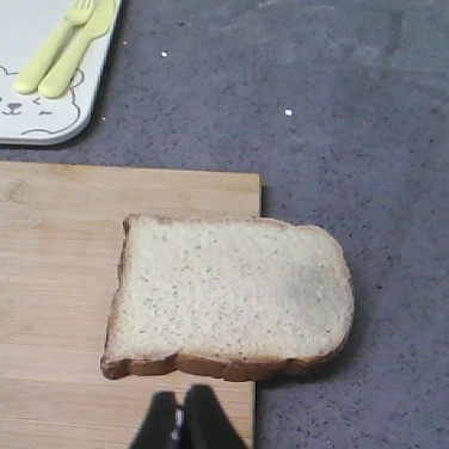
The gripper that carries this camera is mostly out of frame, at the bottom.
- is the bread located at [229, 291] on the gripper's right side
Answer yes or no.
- Yes.
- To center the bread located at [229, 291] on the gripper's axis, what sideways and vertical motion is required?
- Right: 0.026 m and down: 0.060 m.
